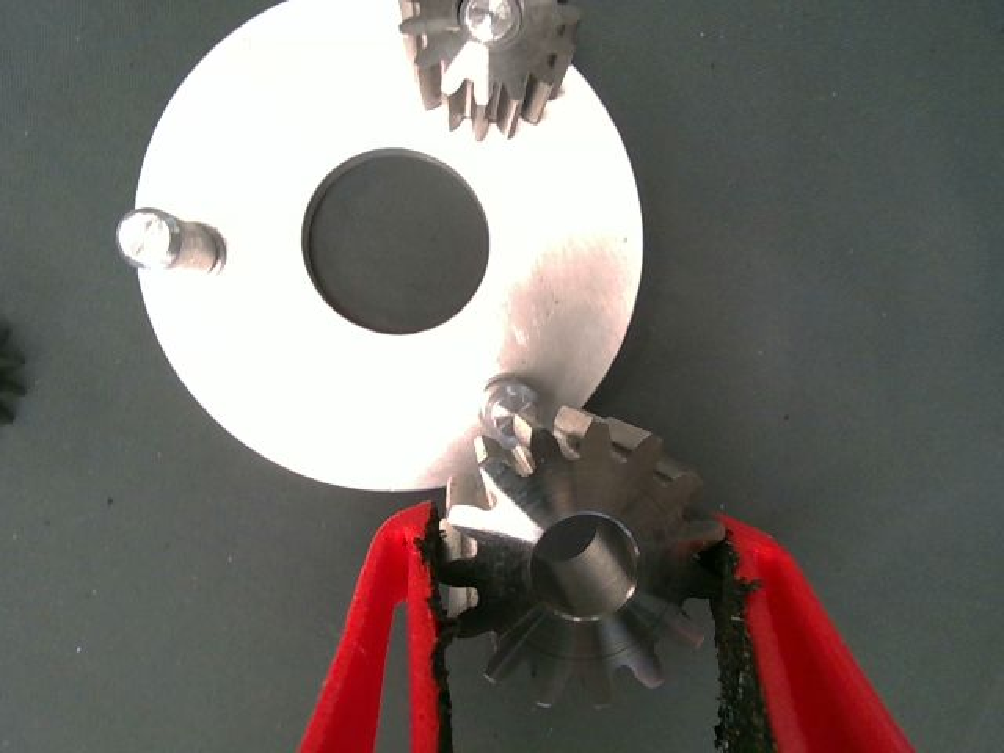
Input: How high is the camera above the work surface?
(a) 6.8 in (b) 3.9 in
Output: a
